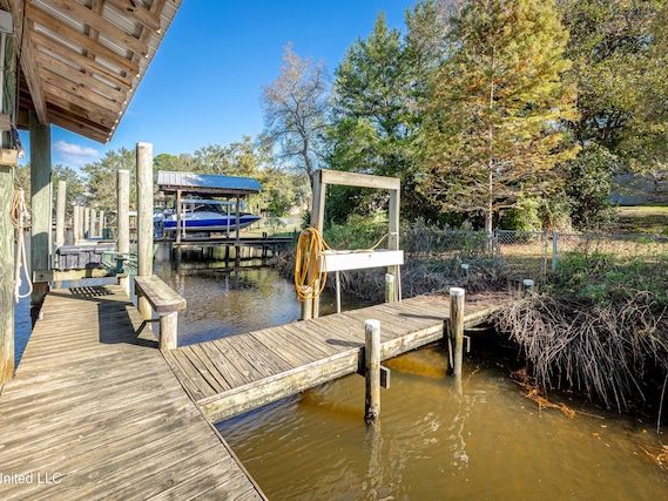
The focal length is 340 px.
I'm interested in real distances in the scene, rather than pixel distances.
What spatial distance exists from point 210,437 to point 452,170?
31.6 feet

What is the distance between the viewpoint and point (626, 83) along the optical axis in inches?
364

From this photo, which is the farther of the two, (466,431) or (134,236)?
(134,236)

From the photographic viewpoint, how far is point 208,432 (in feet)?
7.91

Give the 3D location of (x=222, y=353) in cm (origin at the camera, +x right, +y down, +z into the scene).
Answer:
(-127, 118, 388)

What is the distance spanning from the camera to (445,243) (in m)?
9.44

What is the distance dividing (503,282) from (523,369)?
8.13 feet

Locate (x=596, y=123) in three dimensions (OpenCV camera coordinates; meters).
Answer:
(9.81, -4.72, 12.59)

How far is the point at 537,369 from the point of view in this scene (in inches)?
199

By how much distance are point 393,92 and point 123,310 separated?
1410 cm

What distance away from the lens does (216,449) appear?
2.23 metres

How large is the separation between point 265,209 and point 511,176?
2874cm

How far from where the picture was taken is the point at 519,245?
10907 millimetres

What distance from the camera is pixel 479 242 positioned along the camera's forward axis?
8.62 meters

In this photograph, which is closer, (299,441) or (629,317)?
(299,441)

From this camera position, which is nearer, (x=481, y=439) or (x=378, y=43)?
(x=481, y=439)

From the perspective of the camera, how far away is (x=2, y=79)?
101 inches

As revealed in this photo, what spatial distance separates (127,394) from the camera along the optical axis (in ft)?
9.26

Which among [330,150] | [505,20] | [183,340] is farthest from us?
[330,150]

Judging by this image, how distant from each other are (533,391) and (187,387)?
4526 millimetres

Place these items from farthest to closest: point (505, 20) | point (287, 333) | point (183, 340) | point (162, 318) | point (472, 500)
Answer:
point (505, 20) → point (183, 340) → point (287, 333) → point (162, 318) → point (472, 500)

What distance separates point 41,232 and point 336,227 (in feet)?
32.1

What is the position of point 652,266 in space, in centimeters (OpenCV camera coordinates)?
(531, 27, 563)
